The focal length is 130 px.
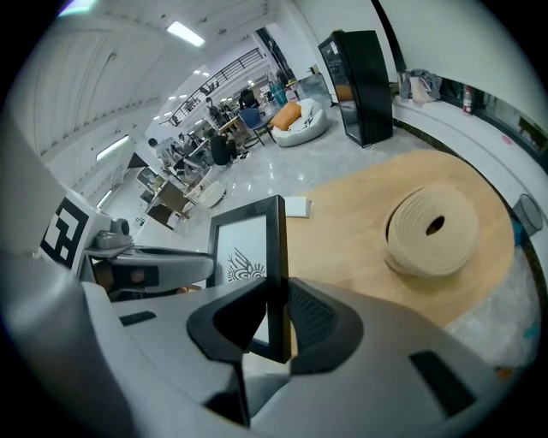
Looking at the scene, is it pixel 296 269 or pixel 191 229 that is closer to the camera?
pixel 296 269

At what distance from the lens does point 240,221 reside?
13.7cm

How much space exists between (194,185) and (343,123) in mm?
2121

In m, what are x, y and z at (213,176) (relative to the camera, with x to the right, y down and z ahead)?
(-1.575, -0.973, 2.952)

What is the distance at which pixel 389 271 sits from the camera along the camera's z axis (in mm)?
204

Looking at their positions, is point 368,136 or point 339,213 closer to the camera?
point 339,213

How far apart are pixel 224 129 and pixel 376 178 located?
3.83 m

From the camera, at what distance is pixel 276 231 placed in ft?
0.38

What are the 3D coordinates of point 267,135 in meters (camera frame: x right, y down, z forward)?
(-0.214, -1.843, 2.683)

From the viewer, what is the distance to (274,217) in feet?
0.39

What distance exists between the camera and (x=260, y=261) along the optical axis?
4.65 inches

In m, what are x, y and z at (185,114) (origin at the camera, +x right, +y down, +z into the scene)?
(-3.589, -3.988, 3.629)

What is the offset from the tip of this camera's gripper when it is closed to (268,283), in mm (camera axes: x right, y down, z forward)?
(-1, 8, 1)

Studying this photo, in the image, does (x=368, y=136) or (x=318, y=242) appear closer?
(x=318, y=242)

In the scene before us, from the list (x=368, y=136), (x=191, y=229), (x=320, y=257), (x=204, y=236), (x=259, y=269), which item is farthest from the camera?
(x=191, y=229)

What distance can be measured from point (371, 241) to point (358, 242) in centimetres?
3.0

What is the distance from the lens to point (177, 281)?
0.10 m

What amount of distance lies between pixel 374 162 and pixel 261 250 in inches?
49.36

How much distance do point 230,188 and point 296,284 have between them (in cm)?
206.0

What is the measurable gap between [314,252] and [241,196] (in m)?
1.49

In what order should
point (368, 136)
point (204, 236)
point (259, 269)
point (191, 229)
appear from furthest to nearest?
1. point (191, 229)
2. point (204, 236)
3. point (368, 136)
4. point (259, 269)

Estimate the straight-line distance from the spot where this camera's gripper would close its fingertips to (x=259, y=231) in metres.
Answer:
0.04

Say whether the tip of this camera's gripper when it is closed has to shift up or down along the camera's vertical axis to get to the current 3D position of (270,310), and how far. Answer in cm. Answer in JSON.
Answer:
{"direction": "down", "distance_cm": 3.2}

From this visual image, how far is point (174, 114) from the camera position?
3.47m

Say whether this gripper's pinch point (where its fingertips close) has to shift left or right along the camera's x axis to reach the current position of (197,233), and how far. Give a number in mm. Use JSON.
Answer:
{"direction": "left", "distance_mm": 1159}

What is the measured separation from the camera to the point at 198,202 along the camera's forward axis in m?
1.86

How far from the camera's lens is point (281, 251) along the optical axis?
11.1cm
